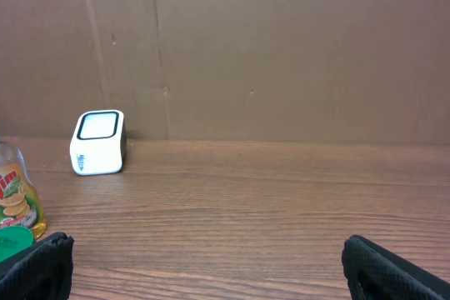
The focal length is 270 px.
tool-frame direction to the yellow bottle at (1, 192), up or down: down
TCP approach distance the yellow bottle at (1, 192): 0.184 meters
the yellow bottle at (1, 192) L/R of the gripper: left
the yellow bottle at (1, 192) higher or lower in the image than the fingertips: higher
